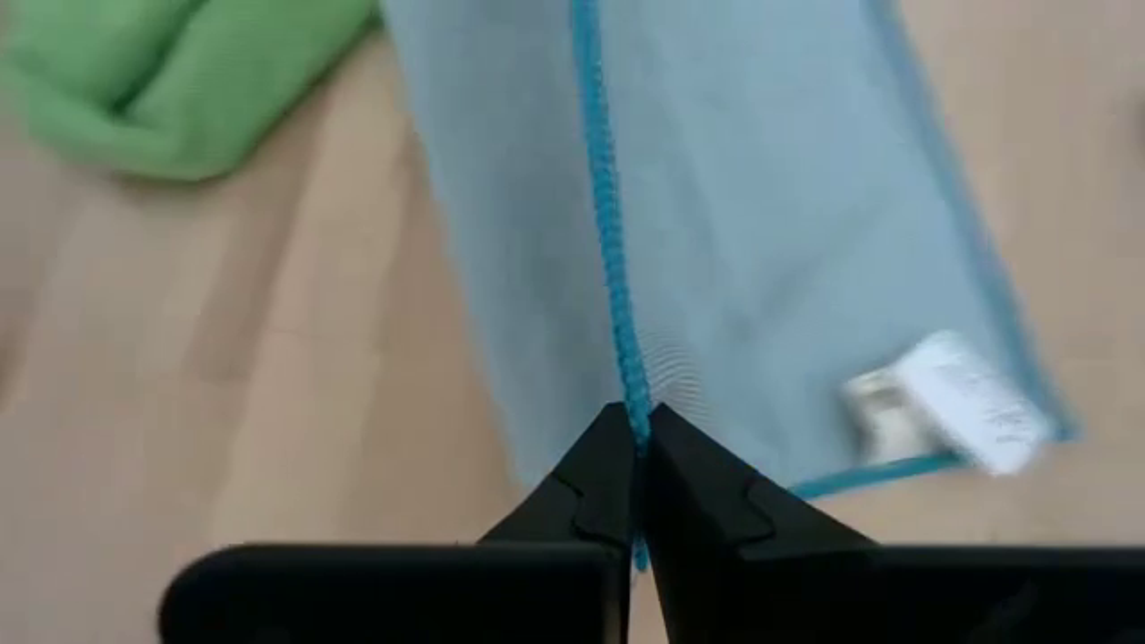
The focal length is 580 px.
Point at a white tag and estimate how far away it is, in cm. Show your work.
Pixel: (988, 421)
Opposite edges: (912, 350), (1029, 461)
Span in pixels = √((1029 − 912)² + (461 − 350)²) = 161 px
Actual span ≈ 5.7 cm
Distance = focal length × actual span ÷ span in pixels = 580 × 5.7 ÷ 161 = 20.5 cm
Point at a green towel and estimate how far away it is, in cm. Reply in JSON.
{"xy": [156, 81], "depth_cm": 22.7}
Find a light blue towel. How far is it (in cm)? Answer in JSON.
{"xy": [809, 247], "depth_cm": 23.2}
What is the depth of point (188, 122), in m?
0.226
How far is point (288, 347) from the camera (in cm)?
22.5
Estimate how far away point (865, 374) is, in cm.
22.0
